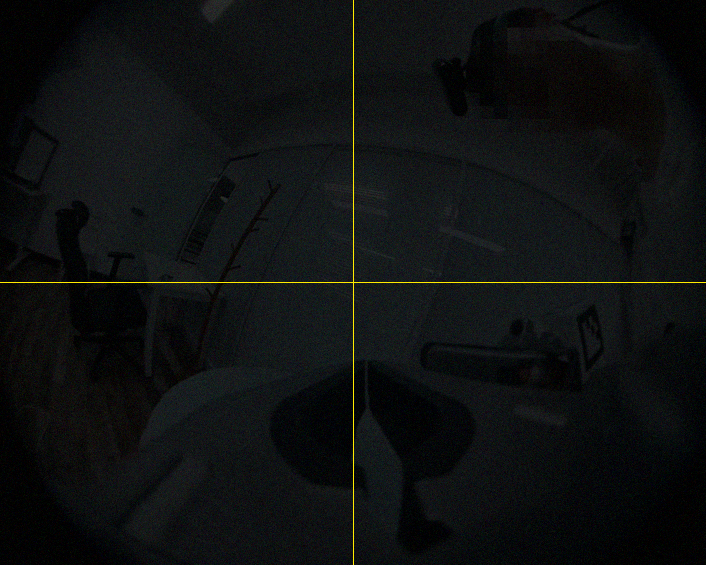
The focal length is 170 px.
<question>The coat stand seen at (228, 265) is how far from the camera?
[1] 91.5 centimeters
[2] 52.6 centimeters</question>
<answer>[1]</answer>
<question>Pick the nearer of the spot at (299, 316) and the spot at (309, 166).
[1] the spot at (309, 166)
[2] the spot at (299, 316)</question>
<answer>[2]</answer>
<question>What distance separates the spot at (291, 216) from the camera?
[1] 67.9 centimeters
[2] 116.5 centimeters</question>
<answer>[2]</answer>
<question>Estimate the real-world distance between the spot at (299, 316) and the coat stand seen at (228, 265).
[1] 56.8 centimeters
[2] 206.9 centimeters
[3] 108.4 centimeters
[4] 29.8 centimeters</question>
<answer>[1]</answer>
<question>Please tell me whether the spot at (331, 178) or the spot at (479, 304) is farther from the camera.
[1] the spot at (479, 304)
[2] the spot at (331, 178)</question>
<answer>[2]</answer>
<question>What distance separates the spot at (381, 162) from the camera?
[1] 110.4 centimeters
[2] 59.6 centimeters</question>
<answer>[1]</answer>
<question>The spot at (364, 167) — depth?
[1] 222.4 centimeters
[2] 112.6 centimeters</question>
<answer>[2]</answer>
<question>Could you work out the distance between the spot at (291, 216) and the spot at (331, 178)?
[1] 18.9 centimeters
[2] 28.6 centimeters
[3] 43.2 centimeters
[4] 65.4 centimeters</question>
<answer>[3]</answer>
